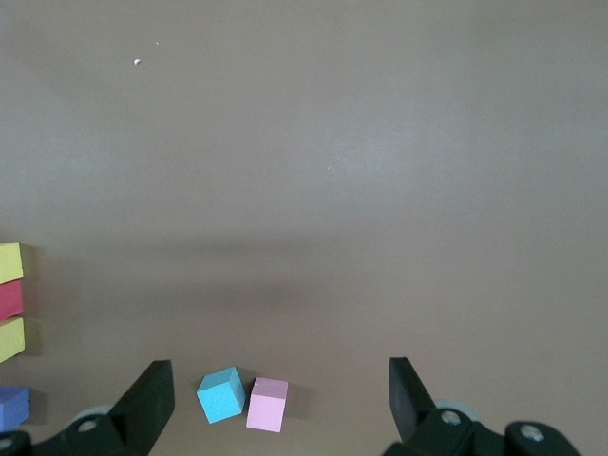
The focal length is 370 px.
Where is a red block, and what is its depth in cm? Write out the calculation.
Location: (11, 292)
Edge pixels: (11, 281), (11, 315)
Size in the image = 315 − 281 = 34 px
Physical size ≈ 6.0 cm
Depth = focal length × physical size ÷ size in the image = 370 × 6.0 ÷ 34 = 65.3 cm
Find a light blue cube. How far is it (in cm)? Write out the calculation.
Location: (220, 393)
Edge pixels: (214, 373), (229, 417)
Size in the image = √((229 − 214)² + (417 − 373)²) = 46 px
Physical size ≈ 7.7 cm
Depth = focal length × physical size ÷ size in the image = 370 × 7.7 ÷ 46 = 61.9 cm
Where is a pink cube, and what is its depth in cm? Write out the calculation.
Location: (269, 394)
Edge pixels: (250, 401), (284, 407)
Size in the image = √((284 − 250)² + (407 − 401)²) = 35 px
Physical size ≈ 5.9 cm
Depth = focal length × physical size ÷ size in the image = 370 × 5.9 ÷ 35 = 62.4 cm
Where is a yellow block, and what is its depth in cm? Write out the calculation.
Location: (11, 268)
Edge pixels: (11, 243), (11, 279)
Size in the image = 279 − 243 = 36 px
Physical size ≈ 6.3 cm
Depth = focal length × physical size ÷ size in the image = 370 × 6.3 ÷ 36 = 64.8 cm
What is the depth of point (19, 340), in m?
0.657
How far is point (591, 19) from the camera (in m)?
0.586
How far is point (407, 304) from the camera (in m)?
0.647
